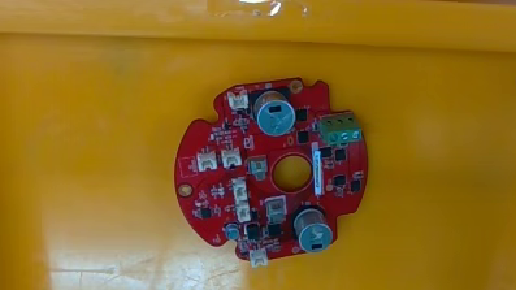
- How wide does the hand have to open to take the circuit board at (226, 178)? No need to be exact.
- That'd be about 9 centimeters.
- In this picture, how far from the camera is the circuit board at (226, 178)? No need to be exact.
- Depth: 24 centimeters.
